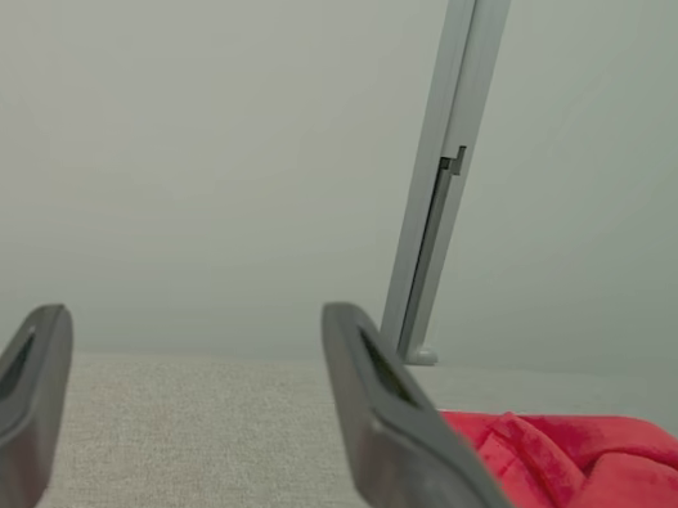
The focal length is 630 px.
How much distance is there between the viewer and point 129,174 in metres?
0.656

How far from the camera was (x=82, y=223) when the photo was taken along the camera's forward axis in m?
0.662

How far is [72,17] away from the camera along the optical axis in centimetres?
57.9

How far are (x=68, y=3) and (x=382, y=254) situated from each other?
446 mm

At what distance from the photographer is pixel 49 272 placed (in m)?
0.672

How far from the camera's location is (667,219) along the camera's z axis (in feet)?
2.833

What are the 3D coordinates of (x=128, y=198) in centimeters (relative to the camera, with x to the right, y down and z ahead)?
(-23.0, -6.0, 66.6)

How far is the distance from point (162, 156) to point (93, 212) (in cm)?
10.0

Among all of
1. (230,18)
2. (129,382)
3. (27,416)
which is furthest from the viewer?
(230,18)

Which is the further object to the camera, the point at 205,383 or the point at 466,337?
the point at 466,337

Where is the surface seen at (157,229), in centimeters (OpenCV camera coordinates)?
(-20.2, -2.7, 68.9)

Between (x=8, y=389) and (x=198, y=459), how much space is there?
28.9 centimetres

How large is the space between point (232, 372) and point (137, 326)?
316 mm

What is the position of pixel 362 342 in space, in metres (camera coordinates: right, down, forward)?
(0.003, 0.013, 0.098)

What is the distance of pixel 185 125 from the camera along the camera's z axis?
65.4 centimetres

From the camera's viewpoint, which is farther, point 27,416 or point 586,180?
point 586,180

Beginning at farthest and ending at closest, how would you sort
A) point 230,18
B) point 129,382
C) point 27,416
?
point 230,18 → point 129,382 → point 27,416

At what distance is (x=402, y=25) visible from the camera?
2.241 feet

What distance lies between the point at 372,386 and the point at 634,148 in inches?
31.94

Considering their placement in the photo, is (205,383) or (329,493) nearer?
(329,493)

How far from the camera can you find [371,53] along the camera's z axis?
0.685 meters

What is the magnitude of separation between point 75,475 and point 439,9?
1.903 feet

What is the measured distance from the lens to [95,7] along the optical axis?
22.92 inches
